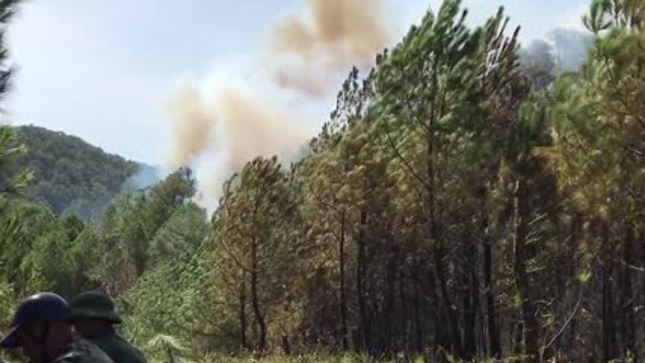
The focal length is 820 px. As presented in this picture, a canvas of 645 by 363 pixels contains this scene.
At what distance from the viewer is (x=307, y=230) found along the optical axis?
95.8ft

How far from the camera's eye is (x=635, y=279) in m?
27.1

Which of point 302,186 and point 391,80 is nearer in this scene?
point 391,80

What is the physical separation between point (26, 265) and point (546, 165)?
13605mm

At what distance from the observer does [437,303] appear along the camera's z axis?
88.2ft

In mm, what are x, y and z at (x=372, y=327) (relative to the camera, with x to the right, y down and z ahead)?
(2140, 6287, 35803)

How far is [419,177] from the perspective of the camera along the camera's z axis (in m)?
22.7

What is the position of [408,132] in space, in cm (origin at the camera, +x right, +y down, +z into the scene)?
(241, -138, 2313)

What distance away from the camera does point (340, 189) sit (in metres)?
25.5

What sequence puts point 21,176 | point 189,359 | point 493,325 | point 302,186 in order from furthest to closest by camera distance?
point 302,186
point 493,325
point 189,359
point 21,176

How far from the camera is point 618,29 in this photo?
46.2 feet

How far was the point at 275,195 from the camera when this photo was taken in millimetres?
26925

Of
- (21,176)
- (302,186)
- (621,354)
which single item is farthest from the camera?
(302,186)

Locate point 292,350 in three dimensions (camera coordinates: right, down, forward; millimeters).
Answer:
(-1155, 6387, 31366)

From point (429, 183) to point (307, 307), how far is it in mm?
10761

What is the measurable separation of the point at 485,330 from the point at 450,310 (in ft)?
44.4

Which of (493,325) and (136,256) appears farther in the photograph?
(136,256)

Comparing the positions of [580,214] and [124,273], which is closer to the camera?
[580,214]

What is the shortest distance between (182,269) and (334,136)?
1354 cm

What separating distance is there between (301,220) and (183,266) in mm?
9715

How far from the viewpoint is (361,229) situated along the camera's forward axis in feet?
88.9

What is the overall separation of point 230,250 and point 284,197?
8.45 feet

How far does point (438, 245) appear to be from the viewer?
73.5ft
